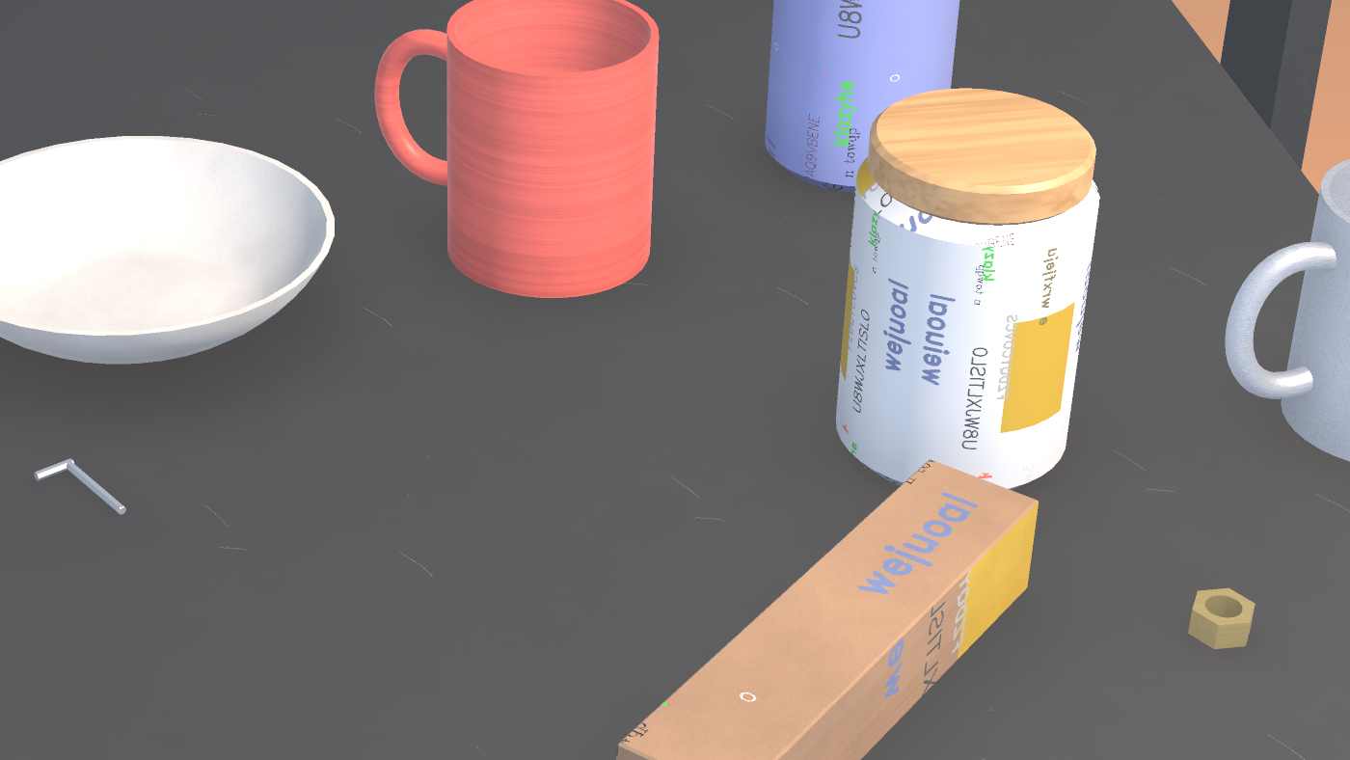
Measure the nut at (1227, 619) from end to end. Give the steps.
Actual span ≈ 1.9 cm
Edge pixels: (1192, 613), (1251, 624)
Span in the image = √((1251 - 1192)² + (624 - 613)²) = 60 px
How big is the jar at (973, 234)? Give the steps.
Actual span ≈ 13.3 cm
Edge pixels: (953, 467), (986, 90)
Span in the image = √((986 - 953)² + (467 - 90)²) = 378 px
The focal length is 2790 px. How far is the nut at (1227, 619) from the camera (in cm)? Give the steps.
Distance from the camera = focal length × actual span / span in the image = 2790 × 1.9 / 60 = 88.3 cm
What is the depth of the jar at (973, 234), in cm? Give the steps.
Distance from the camera = focal length × actual span / span in the image = 2790 × 13.3 / 378 = 98.2 cm
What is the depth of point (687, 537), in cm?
96.5
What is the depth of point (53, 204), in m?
1.110
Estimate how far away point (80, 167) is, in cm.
111.8
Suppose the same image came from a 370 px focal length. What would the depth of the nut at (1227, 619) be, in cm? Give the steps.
Distance from the camera = focal length × actual span / span in the image = 370 × 1.9 / 60 = 11.7 cm
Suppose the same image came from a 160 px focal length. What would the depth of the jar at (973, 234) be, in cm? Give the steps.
Distance from the camera = focal length × actual span / span in the image = 160 × 13.3 / 378 = 5.6 cm
